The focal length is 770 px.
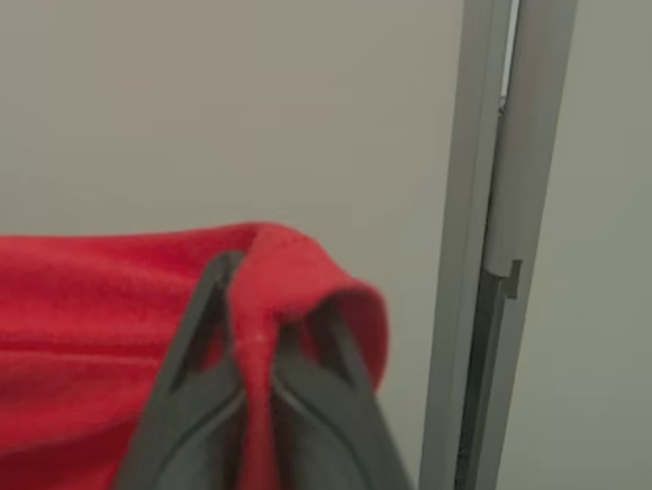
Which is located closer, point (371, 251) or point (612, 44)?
point (612, 44)

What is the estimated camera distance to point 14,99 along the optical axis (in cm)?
39.9

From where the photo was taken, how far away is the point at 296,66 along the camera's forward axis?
39.3cm

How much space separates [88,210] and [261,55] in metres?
0.132

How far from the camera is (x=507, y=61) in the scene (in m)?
0.385

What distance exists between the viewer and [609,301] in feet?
1.454

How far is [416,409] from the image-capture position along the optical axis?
482mm

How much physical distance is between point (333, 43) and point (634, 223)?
0.605ft

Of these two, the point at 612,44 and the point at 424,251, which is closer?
the point at 612,44

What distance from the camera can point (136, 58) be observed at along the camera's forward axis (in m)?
0.390

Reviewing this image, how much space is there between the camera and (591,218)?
0.421 m

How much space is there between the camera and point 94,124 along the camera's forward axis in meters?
0.405

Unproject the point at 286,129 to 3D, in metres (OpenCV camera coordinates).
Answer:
(-0.021, -0.062, 0.407)

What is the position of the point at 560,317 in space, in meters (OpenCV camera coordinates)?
(0.129, 0.039, 0.447)

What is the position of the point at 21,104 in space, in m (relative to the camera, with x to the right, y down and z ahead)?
(-0.165, -0.076, 0.400)

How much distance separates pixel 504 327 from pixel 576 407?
7.2 centimetres

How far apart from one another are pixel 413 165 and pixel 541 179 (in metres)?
0.065

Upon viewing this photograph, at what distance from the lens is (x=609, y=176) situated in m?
0.411

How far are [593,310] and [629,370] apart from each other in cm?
4.7

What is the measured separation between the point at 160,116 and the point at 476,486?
11.60 inches
